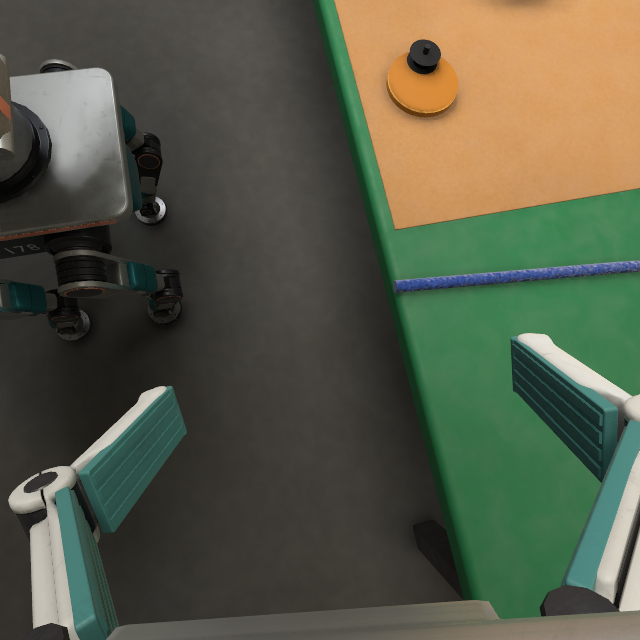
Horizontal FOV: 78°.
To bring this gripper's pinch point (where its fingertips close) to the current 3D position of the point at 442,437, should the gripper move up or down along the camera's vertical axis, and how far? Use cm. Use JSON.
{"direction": "down", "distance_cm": 10.9}

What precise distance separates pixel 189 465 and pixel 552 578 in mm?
922

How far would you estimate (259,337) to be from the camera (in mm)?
1190

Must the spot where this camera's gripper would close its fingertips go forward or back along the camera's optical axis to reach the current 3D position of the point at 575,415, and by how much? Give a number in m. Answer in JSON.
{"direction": "back", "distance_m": 0.054}

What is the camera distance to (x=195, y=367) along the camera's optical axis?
1157mm

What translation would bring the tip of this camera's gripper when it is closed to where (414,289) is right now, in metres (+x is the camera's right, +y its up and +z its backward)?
(0.110, 0.067, -0.317)

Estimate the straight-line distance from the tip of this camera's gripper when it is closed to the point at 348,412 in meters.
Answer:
1.03

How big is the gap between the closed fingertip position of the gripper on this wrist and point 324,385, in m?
1.02

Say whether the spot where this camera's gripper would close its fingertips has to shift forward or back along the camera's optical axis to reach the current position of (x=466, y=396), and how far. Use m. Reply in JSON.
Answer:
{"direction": "forward", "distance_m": 0.302}

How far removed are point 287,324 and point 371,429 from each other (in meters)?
0.40

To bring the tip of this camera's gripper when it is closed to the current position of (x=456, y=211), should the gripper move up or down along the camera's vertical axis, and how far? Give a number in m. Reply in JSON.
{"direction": "up", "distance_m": 0.173}

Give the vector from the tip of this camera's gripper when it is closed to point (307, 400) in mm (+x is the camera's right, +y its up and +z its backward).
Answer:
(-45, -211, -992)

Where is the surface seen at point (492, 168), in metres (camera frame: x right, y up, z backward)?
(0.238, 0.209, -0.538)

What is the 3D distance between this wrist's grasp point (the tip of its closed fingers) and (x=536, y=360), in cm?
7.7

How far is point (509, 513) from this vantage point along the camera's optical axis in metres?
0.45

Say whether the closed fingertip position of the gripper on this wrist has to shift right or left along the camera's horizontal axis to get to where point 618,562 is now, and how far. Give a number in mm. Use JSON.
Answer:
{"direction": "right", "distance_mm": 41}

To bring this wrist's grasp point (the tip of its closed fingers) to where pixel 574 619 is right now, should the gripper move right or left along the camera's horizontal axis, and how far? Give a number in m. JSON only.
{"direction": "right", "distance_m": 0.020}

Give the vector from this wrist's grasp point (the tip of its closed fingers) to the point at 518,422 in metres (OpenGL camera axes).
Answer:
(0.231, -0.094, -0.300)

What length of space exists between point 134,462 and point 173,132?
55.87 inches

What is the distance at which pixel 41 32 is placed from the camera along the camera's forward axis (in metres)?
1.35
